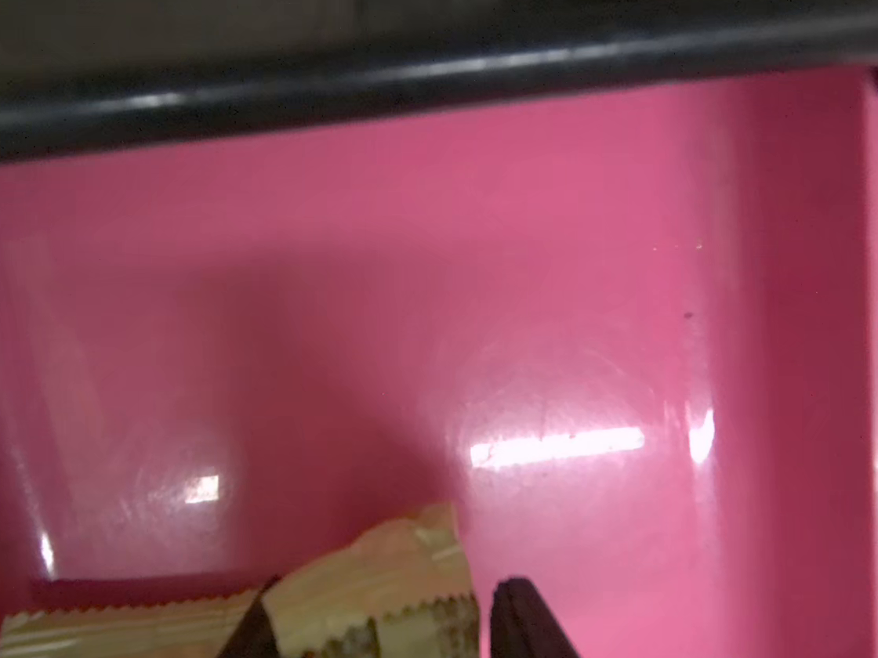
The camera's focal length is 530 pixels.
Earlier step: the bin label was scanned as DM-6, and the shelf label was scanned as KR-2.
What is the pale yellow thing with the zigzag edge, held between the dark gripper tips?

A wrapped packet

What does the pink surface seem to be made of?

Shiny plastic

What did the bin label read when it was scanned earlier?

The bin label read DM-6.

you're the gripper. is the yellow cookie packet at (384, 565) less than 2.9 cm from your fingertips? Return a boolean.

true

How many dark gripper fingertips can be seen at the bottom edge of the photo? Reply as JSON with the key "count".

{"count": 2}

